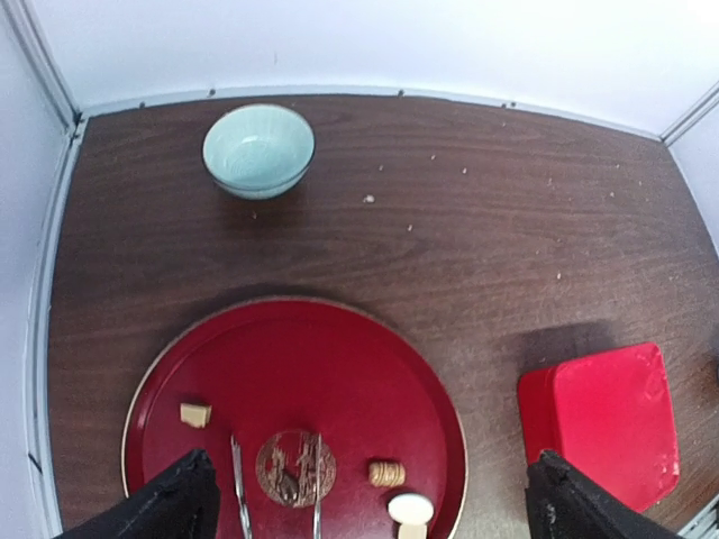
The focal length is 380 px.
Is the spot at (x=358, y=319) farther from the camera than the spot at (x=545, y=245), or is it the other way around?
the spot at (x=545, y=245)
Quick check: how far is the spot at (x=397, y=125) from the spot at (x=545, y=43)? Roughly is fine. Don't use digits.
eleven inches
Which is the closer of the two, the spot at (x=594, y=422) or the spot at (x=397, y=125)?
the spot at (x=594, y=422)
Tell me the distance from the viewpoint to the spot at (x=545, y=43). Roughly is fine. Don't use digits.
eighteen inches
